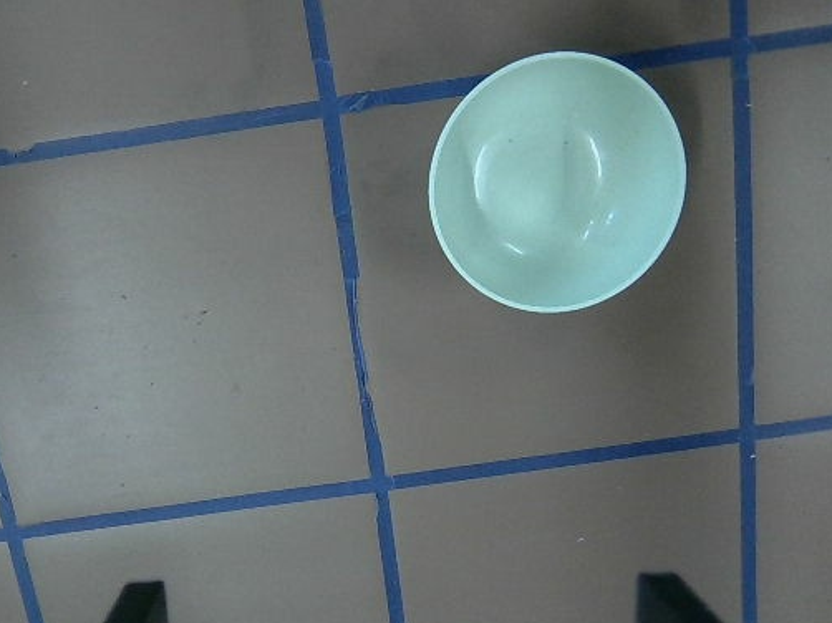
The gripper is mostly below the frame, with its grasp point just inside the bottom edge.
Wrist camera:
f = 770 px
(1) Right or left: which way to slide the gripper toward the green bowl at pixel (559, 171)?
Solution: That's right.
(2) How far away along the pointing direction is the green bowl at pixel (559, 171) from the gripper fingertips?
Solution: The green bowl at pixel (559, 171): 30.9 cm.
